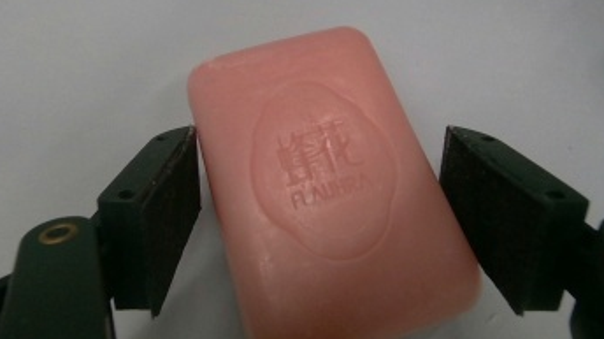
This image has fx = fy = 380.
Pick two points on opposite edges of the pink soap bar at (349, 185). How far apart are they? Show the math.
True span ≈ 5.2 cm
Endpoints: (219, 218), (429, 166)
Apparent span = √((429 - 219)² + (218 - 166)²) = 216 px
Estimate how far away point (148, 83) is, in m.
0.130
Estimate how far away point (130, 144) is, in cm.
12.1
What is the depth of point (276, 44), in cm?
10.5
